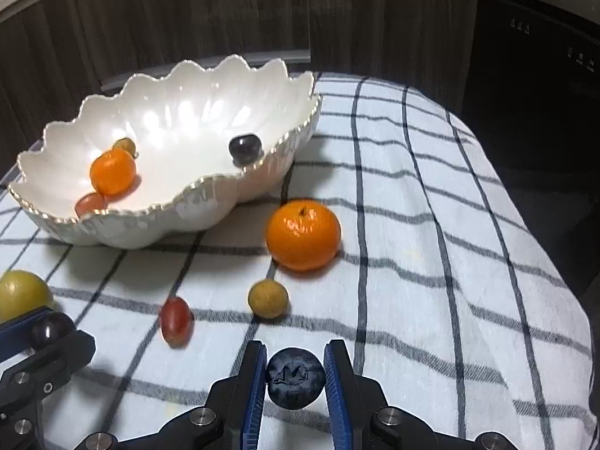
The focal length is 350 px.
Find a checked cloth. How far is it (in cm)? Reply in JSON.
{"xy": [441, 294], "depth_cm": 19.1}
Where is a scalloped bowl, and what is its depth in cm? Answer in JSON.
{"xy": [181, 119], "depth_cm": 36.1}
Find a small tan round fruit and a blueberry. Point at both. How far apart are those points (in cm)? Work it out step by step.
Small tan round fruit: at (269, 299), depth ≈ 18.8 cm
Blueberry: at (294, 370), depth ≈ 10.8 cm
Difference across the image ≈ 1.9 cm
Depth difference = 18.8 − 10.8 = 8.0 cm
Distance = √(difference across the image² + depth difference²) = √(1.9² + 8.0²) = 8.2 cm
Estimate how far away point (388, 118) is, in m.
0.346
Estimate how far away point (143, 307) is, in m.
0.208
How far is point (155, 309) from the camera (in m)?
0.207
